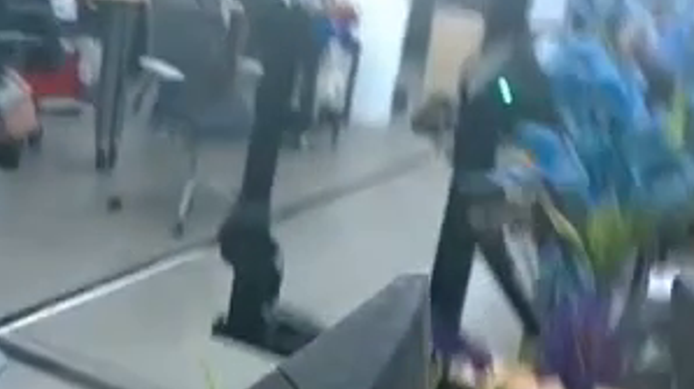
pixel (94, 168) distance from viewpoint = 416.4 cm
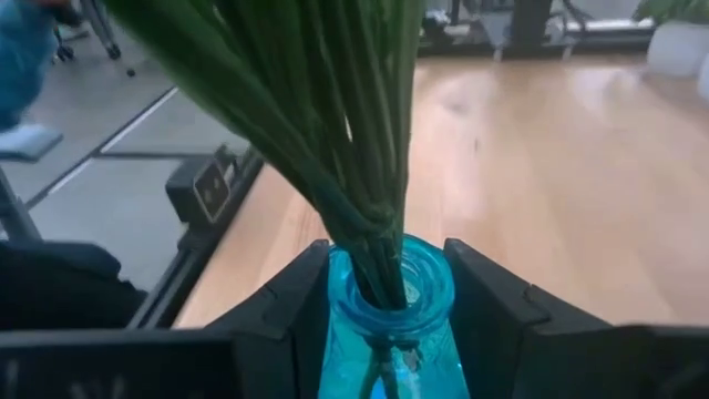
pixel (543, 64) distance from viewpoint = 56.1 cm
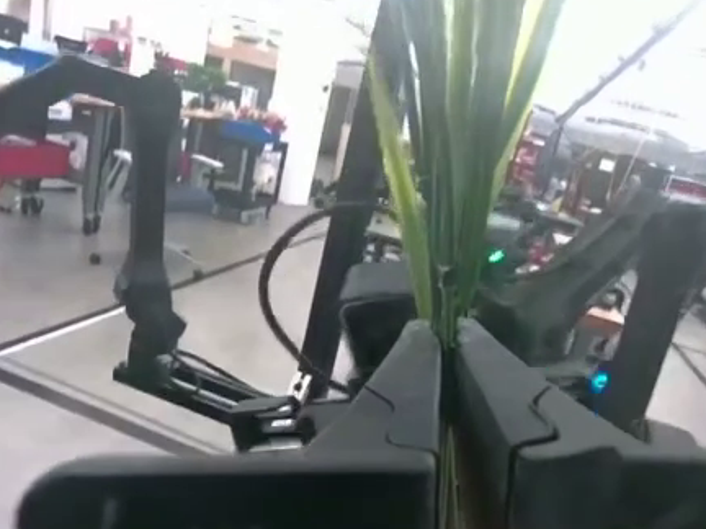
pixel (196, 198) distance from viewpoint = 475.7 cm
